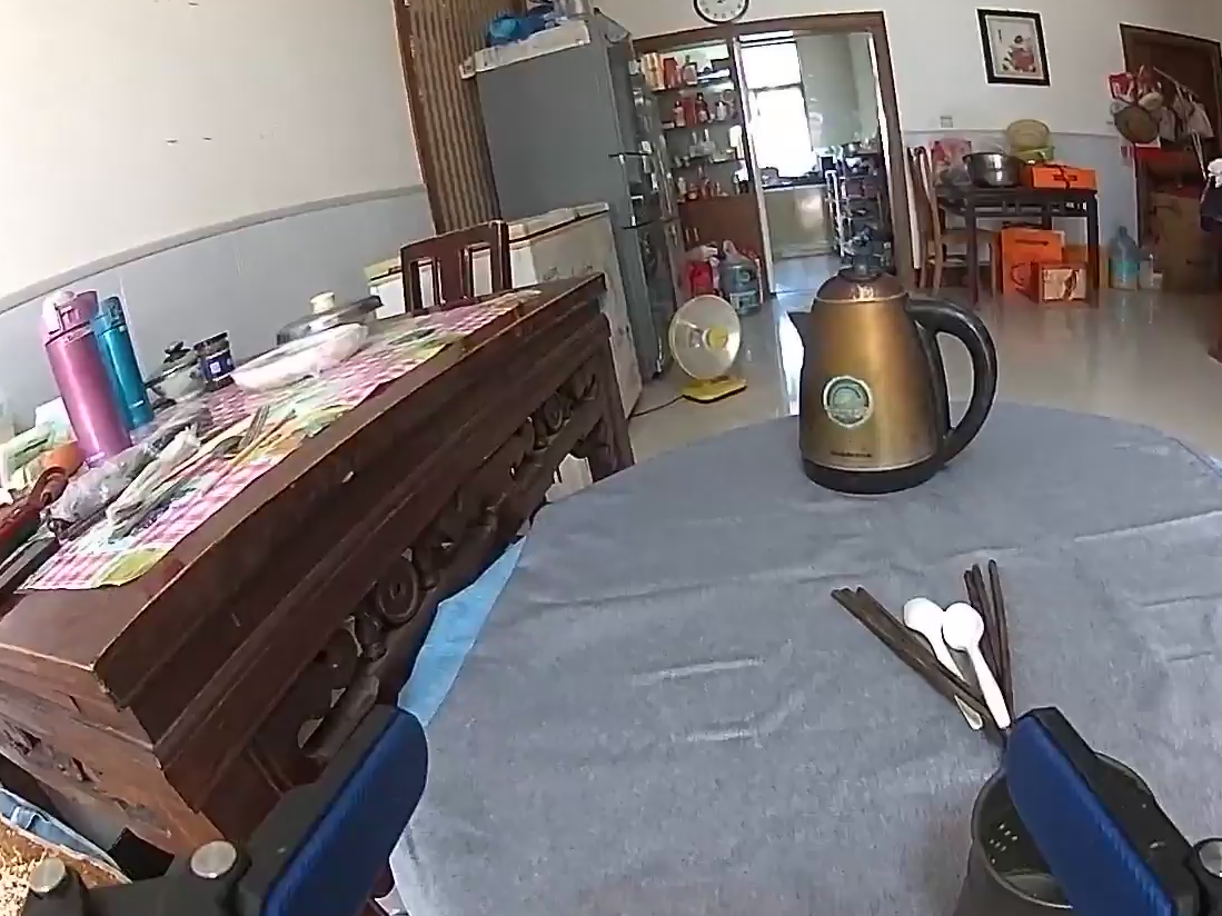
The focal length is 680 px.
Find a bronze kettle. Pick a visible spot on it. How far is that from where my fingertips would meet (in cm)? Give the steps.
Where the fingertips would meet: at (710, 696), depth ~ 13.1 cm
Bronze kettle: at (881, 378), depth ~ 64.9 cm
Forward = object depth - fingertip depth = 64.9 - 13.1 = 51.8 cm
Right of the fingertips ~ 16.7 cm
Down from the fingertips ~ -17.2 cm
Straight-line distance = sqrt(forward**2 + right**2 + down**2) = sqrt(51.8**2 + 16.7**2 + (-17.2)**2) = 57.1 cm
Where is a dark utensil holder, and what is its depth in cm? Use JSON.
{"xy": [1014, 912], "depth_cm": 21.2}
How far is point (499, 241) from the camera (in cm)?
140.3
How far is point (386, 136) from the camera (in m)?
2.00
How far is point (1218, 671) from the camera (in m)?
0.39
